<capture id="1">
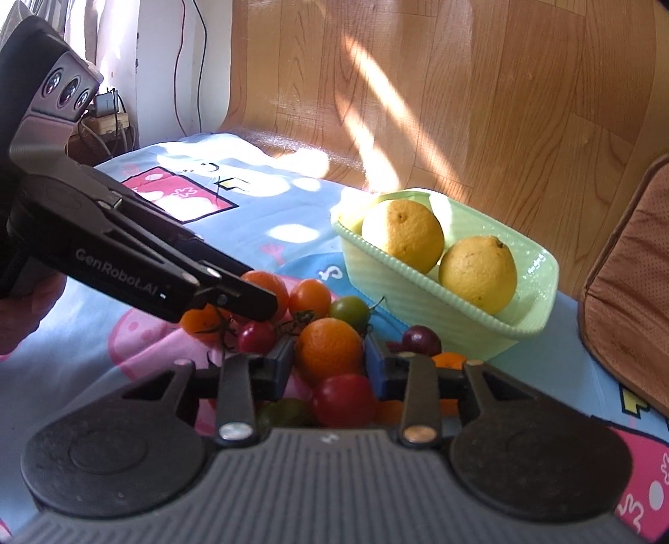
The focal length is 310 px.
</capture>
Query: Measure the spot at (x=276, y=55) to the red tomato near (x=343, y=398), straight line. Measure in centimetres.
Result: Approximately 53.9 centimetres
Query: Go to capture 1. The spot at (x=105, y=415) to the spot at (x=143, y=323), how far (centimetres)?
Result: Approximately 15.5 centimetres
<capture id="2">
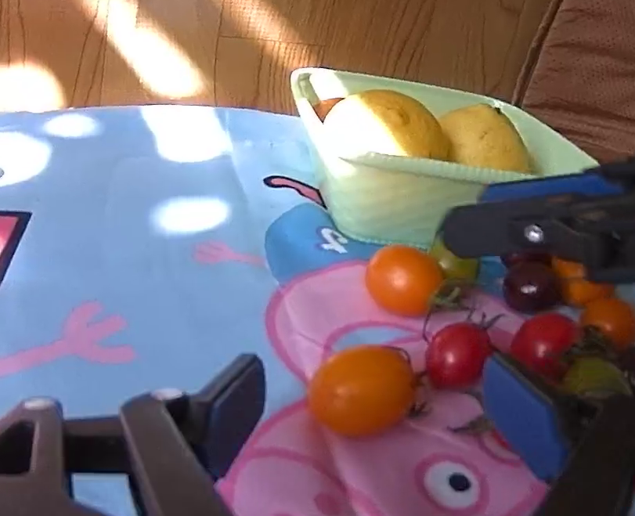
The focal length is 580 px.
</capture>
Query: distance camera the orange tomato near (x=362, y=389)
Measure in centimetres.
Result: Approximately 17.9 centimetres
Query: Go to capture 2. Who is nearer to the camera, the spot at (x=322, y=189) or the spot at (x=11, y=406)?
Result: The spot at (x=11, y=406)
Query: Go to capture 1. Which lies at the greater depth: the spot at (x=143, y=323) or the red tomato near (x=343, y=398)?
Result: The spot at (x=143, y=323)
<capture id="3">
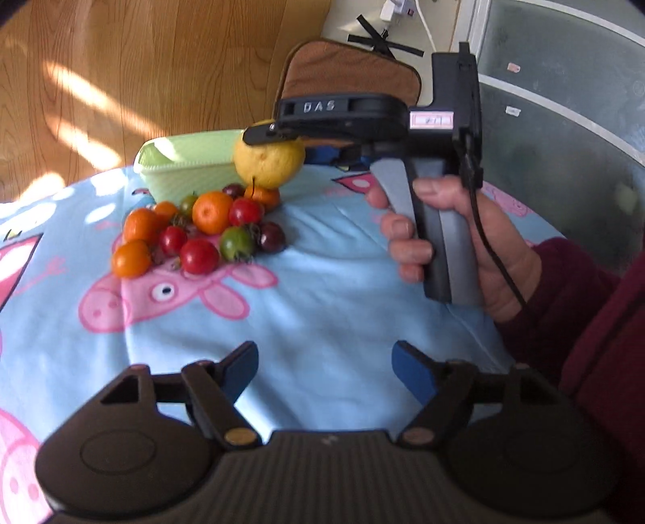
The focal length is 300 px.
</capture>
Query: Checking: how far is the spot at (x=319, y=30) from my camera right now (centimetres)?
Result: Approximately 42.3 centimetres
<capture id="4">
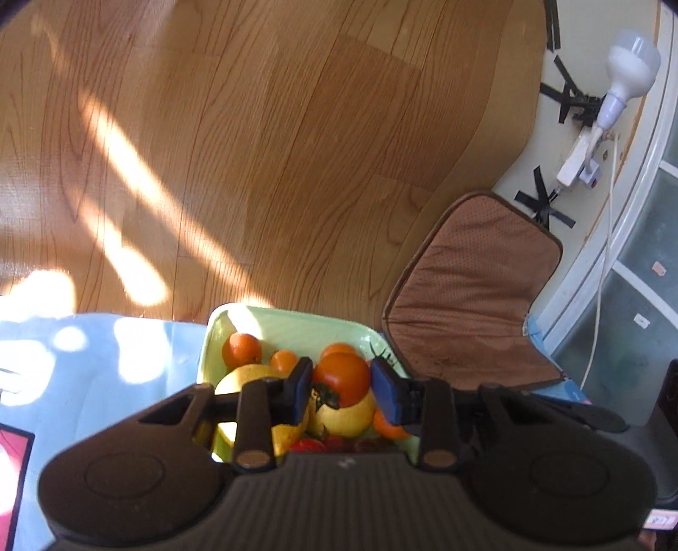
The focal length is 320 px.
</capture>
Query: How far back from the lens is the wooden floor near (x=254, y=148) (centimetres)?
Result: Approximately 26.1 centimetres
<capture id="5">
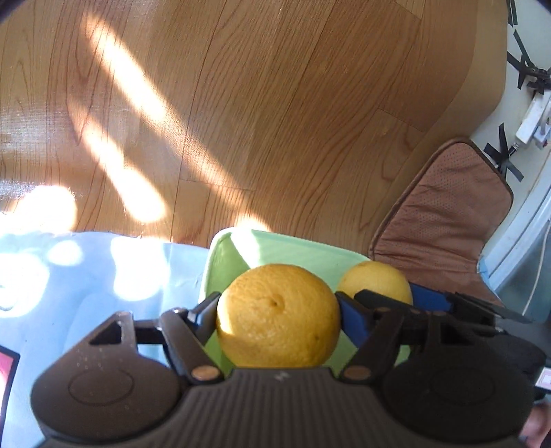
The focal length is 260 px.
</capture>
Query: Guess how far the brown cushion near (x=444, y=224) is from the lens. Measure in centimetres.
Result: Approximately 38.0 centimetres
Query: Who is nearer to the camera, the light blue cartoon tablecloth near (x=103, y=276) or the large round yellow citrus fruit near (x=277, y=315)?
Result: The large round yellow citrus fruit
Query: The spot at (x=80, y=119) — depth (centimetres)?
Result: Approximately 18.7 centimetres
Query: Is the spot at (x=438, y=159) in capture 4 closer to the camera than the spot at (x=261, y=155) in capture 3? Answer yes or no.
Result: No
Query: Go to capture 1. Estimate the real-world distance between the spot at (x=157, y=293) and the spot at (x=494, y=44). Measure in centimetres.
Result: Approximately 38.9 centimetres
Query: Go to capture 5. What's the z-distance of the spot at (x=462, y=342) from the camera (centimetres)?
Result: Approximately 6.6 centimetres
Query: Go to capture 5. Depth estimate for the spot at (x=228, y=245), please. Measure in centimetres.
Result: Approximately 22.2 centimetres
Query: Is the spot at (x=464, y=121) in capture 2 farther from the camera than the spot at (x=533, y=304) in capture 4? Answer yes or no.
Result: No
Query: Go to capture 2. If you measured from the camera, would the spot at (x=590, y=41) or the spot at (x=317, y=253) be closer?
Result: The spot at (x=317, y=253)
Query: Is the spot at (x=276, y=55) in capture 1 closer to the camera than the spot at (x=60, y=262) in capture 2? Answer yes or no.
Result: No
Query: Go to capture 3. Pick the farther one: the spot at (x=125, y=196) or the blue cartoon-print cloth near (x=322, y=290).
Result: The spot at (x=125, y=196)
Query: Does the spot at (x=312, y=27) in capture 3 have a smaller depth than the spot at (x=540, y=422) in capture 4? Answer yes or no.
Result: No
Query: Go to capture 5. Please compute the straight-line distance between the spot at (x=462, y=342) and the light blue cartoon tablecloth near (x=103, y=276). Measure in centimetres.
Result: Approximately 24.7 centimetres
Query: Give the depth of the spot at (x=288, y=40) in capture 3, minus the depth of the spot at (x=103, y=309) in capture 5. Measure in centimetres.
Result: 25.2 centimetres
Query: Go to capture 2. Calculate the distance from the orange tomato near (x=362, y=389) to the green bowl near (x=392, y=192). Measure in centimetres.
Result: Approximately 12.0 centimetres
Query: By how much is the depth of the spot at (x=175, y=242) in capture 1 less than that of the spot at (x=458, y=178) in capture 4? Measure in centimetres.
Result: 16.5 centimetres
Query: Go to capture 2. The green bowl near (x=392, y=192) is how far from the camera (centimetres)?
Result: Approximately 27.3 centimetres
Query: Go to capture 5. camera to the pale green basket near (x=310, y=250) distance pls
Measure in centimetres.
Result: Approximately 25.0 centimetres
